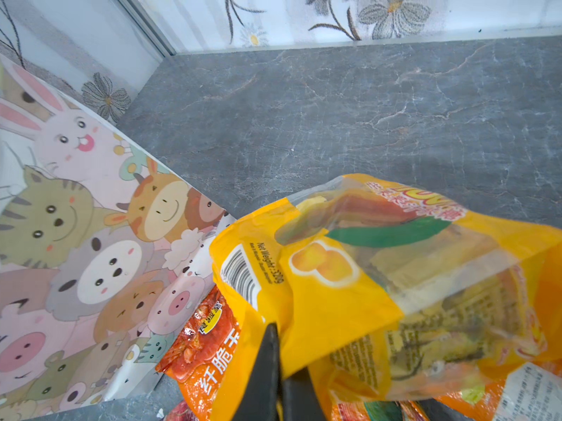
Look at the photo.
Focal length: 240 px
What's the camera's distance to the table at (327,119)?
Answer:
The camera is 33.7 centimeters from the table at (327,119).
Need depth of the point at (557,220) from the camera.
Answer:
It's roughly 20.2 centimeters from the lens.
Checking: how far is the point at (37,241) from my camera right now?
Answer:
About 13.8 centimeters.
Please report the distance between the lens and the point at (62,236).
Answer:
Approximately 14.7 centimeters.
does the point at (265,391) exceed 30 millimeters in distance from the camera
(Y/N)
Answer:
Y
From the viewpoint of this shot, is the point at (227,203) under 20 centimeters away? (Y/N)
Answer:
N
